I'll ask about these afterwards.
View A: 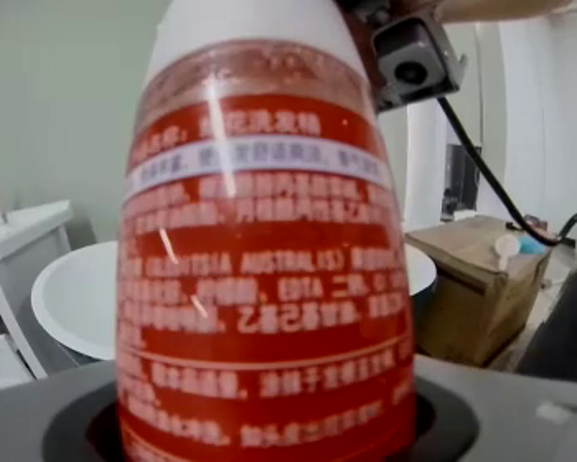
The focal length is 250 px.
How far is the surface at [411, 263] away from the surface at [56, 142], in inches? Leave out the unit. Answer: 63.7
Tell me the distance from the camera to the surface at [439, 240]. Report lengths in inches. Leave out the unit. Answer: 39.0
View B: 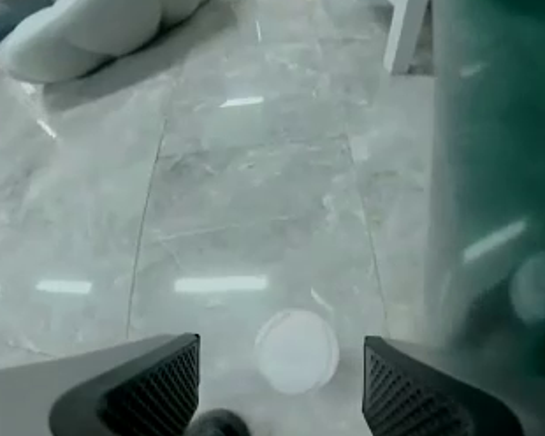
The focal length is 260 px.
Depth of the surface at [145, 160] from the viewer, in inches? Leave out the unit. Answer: 20.9
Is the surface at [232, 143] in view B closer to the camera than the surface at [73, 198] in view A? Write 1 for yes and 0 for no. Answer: 1
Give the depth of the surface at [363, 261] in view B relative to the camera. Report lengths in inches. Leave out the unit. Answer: 15.5
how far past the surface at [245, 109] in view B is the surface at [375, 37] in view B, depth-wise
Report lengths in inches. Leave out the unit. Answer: 3.8
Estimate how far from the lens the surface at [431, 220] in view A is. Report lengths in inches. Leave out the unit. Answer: 56.1
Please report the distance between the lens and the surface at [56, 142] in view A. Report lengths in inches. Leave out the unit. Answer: 32.3
